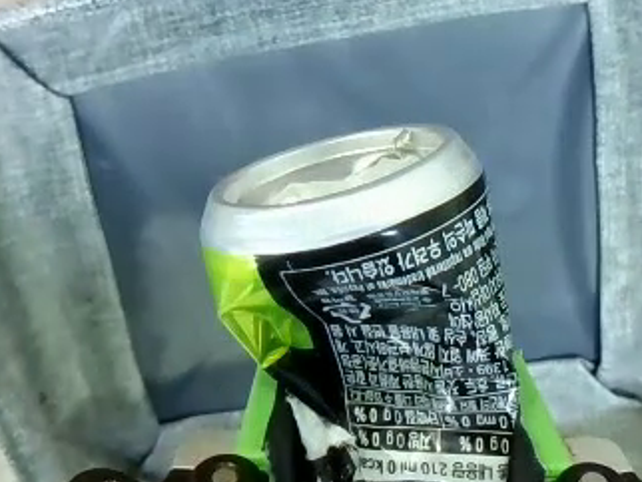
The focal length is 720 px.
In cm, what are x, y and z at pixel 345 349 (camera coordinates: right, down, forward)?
(0.4, 1.8, 11.6)

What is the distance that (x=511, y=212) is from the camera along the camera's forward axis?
0.944ft

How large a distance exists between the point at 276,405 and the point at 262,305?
0.020 m

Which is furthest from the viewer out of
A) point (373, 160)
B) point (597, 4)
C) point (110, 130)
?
point (110, 130)

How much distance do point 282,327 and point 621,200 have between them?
0.211 m

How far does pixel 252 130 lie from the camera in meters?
0.278

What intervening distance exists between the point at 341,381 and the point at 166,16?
18.6 cm

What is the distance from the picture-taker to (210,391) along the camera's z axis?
0.322m

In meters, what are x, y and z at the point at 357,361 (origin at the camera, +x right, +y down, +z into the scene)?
(0.006, 0.020, 0.117)

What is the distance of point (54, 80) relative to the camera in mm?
266

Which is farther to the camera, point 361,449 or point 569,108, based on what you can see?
point 569,108

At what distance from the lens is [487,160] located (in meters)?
0.280

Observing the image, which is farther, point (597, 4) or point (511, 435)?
point (597, 4)

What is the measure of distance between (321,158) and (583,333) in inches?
8.91

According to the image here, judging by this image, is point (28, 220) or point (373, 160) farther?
point (28, 220)

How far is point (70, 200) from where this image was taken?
28.4cm

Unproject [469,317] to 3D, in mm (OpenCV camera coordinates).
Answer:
(24, 12, 114)

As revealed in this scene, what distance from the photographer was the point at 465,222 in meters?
0.112

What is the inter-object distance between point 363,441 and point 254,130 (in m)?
0.178

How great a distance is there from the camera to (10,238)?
0.276 meters

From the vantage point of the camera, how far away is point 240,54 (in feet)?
0.872

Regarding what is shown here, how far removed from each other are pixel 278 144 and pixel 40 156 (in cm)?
9.6

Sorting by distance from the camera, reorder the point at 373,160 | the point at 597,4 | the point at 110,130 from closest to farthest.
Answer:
the point at 373,160 < the point at 597,4 < the point at 110,130
